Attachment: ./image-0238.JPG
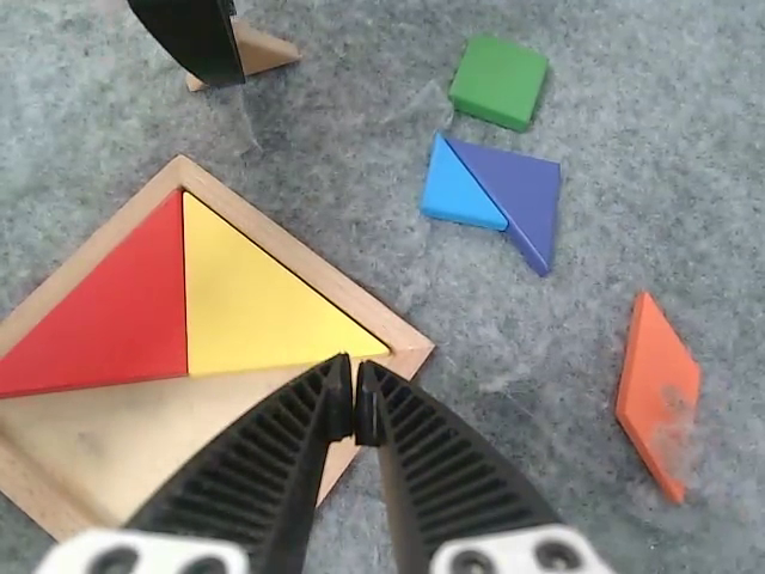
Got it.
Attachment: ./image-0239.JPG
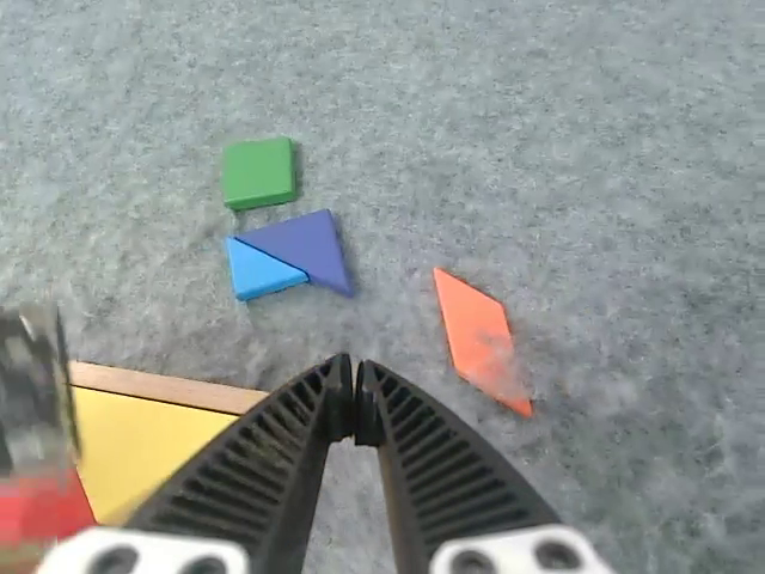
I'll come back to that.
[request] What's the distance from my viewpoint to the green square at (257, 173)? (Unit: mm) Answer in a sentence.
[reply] In camera coordinates, the green square at (257, 173) has a depth of 278 mm.
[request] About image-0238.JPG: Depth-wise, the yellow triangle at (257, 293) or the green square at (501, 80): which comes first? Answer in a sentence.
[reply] Measured from the camera, the closer of the yellow triangle at (257, 293) and the green square at (501, 80) is the yellow triangle.
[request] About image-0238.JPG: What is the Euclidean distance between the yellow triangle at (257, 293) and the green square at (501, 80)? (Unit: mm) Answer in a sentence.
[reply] Going straight from the yellow triangle at (257, 293) to the green square at (501, 80) covers 137 mm.
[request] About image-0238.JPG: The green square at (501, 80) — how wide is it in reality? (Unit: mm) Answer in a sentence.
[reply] The true width of the green square at (501, 80) is 36 mm.
